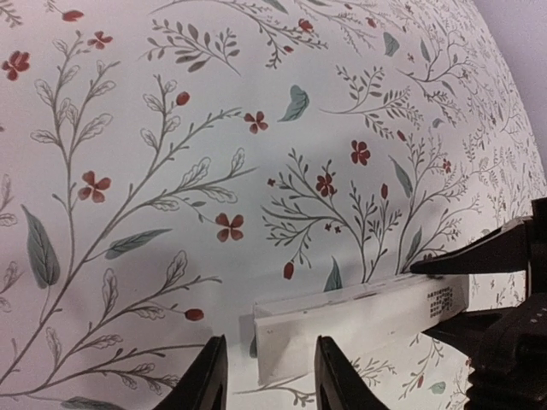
Measured against the claw, the remote control at (367,316) lies right.
In the gripper's forward direction, the gap from the tips to the remote control at (367,316) measures 1 inch.
